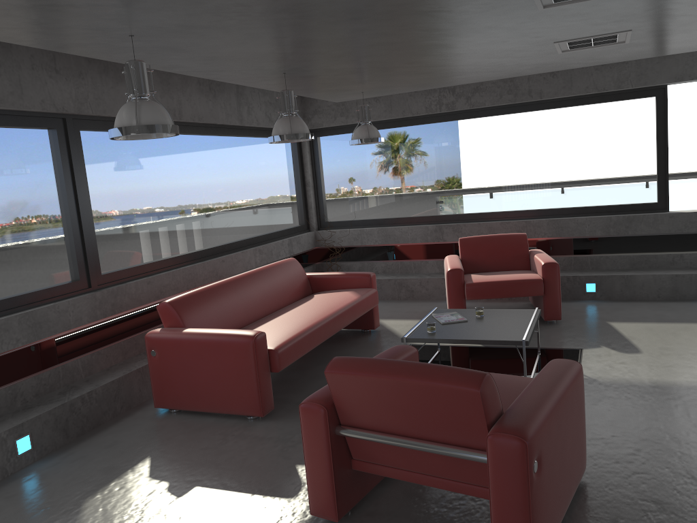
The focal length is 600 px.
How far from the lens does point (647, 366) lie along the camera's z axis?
4.91 m

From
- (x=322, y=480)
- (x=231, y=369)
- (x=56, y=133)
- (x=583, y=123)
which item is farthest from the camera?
(x=583, y=123)

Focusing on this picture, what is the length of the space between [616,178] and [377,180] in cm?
315

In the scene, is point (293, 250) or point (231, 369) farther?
point (293, 250)

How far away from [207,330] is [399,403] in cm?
228

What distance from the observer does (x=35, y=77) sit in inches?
182

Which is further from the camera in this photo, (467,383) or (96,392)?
(96,392)

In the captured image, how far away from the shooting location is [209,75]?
482 cm

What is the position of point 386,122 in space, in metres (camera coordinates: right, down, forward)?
(0.53, -1.94, 8.44)

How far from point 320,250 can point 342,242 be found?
0.38m

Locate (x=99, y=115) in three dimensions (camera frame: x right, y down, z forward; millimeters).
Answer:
(-2171, -1271, 5253)

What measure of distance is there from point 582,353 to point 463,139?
3738 mm

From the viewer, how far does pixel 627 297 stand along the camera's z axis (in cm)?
714

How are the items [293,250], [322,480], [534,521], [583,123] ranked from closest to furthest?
1. [534,521]
2. [322,480]
3. [583,123]
4. [293,250]

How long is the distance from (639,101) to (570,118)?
797 millimetres

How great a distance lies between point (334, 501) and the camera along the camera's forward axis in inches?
119

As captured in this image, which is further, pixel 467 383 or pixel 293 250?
pixel 293 250

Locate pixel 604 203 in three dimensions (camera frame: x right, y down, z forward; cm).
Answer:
(322, -73, 759)

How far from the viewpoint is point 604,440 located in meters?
3.73

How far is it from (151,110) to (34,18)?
70cm

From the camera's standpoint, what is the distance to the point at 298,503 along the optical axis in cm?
332

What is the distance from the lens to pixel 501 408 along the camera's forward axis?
2.69 metres

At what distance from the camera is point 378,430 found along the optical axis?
2.92m
